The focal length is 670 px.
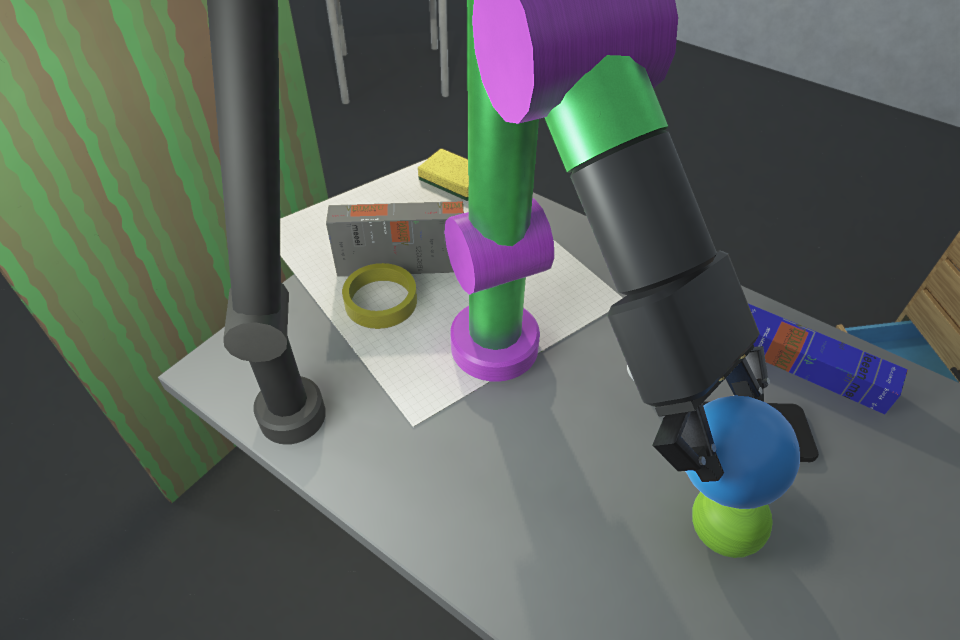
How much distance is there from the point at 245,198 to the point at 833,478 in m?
0.64

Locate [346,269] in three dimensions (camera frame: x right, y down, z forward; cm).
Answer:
(-17.6, -6.7, 88.9)

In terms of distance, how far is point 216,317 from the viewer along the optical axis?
1.31 meters

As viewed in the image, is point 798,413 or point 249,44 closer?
point 249,44

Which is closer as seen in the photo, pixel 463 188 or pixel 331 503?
pixel 331 503

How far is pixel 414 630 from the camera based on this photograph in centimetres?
128.8

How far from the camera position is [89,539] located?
1402mm

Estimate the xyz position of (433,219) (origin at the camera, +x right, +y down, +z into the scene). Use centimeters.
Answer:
(-5.8, -12.5, 83.5)

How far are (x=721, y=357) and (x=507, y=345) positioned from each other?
410mm

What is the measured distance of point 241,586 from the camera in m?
1.34

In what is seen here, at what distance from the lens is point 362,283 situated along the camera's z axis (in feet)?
2.90

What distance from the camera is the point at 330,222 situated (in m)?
0.83

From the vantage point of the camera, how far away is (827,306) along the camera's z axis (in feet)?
6.11

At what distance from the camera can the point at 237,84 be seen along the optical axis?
0.44 metres

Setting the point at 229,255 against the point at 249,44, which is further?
the point at 229,255

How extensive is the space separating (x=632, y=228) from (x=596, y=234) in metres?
0.03

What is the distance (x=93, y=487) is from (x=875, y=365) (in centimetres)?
151.9
